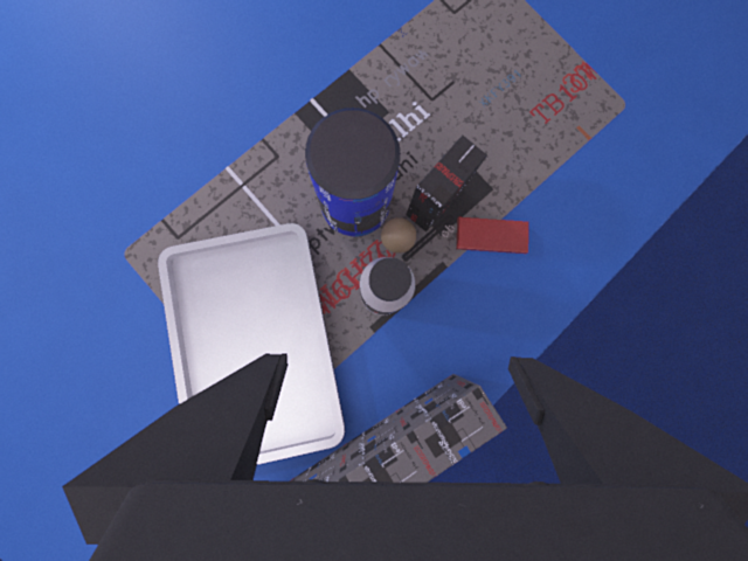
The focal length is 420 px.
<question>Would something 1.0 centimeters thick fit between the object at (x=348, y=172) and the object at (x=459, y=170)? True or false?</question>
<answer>true</answer>
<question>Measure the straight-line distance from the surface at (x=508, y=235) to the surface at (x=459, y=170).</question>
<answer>around 10.2 centimeters</answer>
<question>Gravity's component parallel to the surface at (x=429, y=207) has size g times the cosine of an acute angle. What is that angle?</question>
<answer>around 0°</answer>
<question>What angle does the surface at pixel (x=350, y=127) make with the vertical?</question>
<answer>around 90°</answer>
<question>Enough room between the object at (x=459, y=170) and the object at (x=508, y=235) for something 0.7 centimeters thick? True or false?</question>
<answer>true</answer>
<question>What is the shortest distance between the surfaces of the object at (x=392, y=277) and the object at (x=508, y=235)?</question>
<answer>around 6.1 centimeters</answer>
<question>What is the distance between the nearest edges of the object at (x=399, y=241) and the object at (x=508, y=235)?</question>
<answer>around 4.1 centimeters</answer>
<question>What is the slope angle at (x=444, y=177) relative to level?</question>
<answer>around 0°</answer>
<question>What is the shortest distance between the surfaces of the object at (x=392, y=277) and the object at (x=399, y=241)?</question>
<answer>around 1.6 centimeters</answer>
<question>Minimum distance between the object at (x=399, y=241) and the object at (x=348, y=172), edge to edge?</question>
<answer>around 0.3 centimeters</answer>
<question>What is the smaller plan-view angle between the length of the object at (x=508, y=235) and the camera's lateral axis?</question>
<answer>around 3°</answer>
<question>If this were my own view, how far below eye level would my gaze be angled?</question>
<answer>around 83°</answer>
